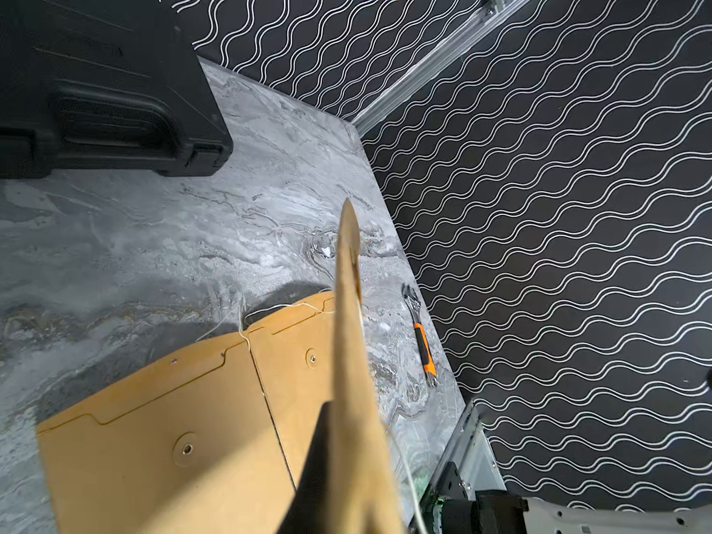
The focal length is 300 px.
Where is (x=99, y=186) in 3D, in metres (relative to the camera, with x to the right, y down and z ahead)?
(-0.245, -0.072, 0.274)

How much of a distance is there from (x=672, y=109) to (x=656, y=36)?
11.9cm

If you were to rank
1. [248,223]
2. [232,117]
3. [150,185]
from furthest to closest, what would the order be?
[232,117] > [248,223] > [150,185]

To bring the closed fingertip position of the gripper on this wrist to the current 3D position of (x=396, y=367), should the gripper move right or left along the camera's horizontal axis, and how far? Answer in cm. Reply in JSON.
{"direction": "right", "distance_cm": 7.6}

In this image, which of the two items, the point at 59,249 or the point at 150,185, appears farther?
the point at 150,185

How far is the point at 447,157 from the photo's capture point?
715 millimetres

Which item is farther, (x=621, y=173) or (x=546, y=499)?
(x=546, y=499)

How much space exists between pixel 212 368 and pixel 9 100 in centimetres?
24.5

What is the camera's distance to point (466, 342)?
2.400ft

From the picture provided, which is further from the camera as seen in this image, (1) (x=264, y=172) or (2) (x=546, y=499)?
(2) (x=546, y=499)

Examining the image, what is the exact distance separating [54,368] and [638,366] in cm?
81.1

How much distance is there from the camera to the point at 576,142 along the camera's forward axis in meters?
0.574

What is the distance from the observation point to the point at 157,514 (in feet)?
0.780

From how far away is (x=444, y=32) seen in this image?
64.5 cm

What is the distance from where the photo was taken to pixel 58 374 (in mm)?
218

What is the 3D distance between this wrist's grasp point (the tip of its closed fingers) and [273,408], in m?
0.278

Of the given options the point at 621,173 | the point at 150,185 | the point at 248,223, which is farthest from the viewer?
the point at 621,173

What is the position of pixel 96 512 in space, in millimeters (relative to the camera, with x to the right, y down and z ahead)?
(-183, 162, 212)

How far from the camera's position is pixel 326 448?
75mm

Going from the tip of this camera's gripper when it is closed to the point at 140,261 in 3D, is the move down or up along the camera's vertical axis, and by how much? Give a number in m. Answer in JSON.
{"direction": "up", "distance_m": 0.051}

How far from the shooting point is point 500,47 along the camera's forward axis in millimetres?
630

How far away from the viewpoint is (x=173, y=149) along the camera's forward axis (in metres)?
0.295

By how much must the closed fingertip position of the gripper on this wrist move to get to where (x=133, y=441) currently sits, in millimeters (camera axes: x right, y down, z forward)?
(-174, 83, 140)

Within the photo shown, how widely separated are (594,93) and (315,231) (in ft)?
1.859

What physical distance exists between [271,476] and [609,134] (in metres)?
0.732

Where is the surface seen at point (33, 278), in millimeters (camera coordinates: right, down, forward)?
(-248, 8, 222)

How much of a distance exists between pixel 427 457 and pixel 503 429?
268mm
